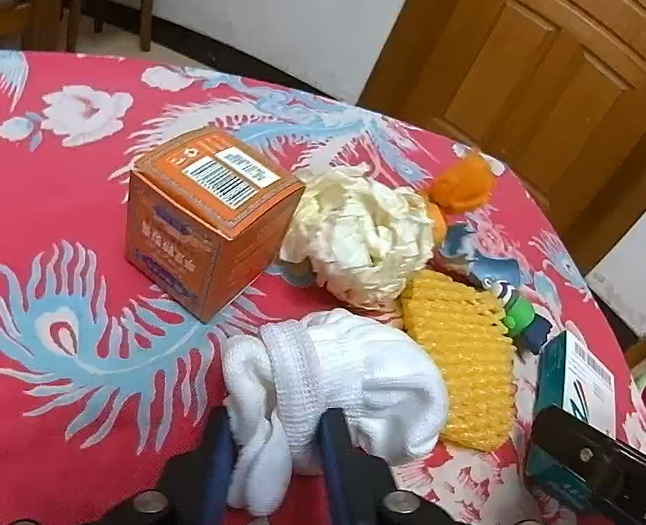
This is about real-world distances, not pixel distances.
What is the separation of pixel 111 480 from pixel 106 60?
0.293 m

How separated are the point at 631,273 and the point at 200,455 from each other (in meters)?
1.553

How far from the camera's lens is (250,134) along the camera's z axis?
26.0cm

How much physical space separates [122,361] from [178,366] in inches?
0.77

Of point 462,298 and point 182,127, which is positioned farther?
point 182,127

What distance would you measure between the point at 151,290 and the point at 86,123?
0.128 m

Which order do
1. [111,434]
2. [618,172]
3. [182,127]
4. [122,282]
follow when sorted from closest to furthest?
[111,434] < [122,282] < [182,127] < [618,172]

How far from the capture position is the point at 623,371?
25.8 cm

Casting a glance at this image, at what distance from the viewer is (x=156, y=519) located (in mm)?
64

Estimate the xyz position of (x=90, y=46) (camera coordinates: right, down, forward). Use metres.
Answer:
(-0.934, -0.938, 1.445)

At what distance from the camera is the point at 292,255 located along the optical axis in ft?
0.573

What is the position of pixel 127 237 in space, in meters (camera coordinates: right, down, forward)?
(-0.072, -0.011, 0.148)

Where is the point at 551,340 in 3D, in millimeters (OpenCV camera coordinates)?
(130, 40, 216)

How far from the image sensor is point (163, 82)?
272mm

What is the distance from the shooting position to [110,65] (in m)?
0.268

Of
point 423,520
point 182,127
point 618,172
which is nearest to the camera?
point 423,520

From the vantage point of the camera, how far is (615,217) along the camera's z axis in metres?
1.145

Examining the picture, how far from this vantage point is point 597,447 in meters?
0.124

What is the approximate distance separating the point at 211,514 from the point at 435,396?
0.252 feet

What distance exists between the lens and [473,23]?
1.269 meters

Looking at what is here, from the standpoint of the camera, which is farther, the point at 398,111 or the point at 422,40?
the point at 398,111

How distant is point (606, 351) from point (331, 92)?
1380 mm
